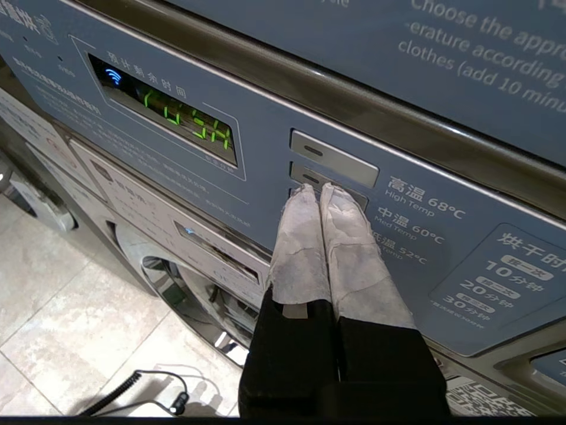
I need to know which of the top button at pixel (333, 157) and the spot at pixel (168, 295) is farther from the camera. the spot at pixel (168, 295)
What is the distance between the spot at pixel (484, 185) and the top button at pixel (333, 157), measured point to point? roughly 0.041 m
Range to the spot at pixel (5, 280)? roughly 1.358 m
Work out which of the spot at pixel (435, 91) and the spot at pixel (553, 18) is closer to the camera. the spot at pixel (553, 18)
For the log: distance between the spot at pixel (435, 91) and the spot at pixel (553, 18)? roughly 0.024 m
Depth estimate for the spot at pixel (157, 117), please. roughly 0.154 m
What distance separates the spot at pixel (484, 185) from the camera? roughly 0.094 m
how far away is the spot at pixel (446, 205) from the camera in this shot roughly 0.105 m
